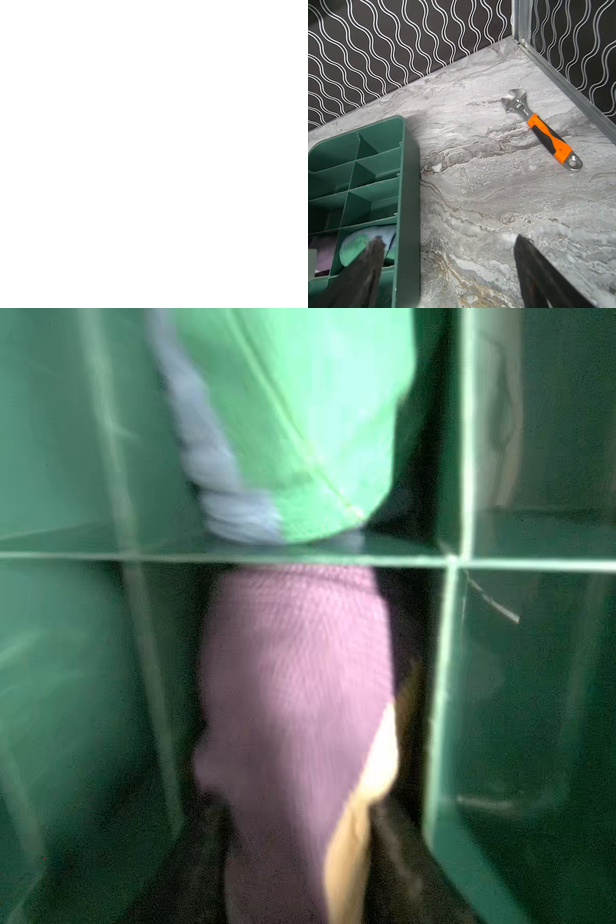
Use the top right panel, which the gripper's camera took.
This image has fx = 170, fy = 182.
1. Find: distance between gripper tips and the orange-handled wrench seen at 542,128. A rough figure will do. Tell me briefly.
roughly 28 centimeters
